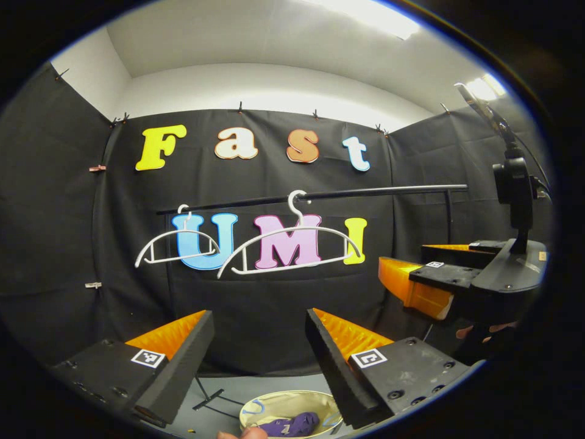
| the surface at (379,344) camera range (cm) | 8.2 |
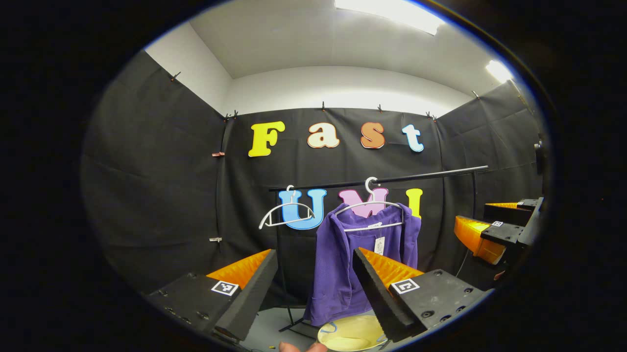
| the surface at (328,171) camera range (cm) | 107.0 |
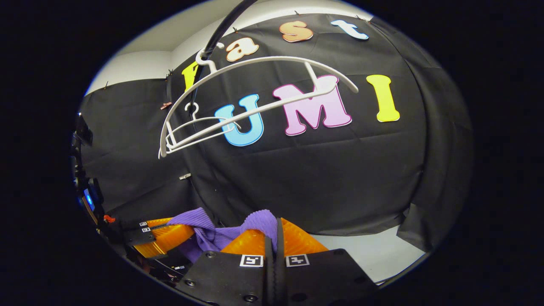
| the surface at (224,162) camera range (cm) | 87.5 |
